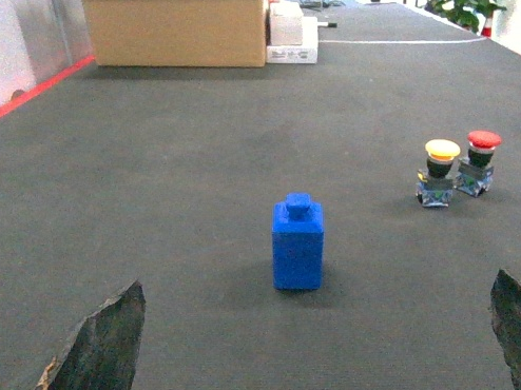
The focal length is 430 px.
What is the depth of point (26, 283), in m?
0.421
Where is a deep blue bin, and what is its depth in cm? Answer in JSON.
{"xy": [296, 217], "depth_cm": 37.8}
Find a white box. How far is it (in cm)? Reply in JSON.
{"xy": [304, 54], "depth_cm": 115.0}
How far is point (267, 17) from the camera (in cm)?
120.1
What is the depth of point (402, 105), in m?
0.875
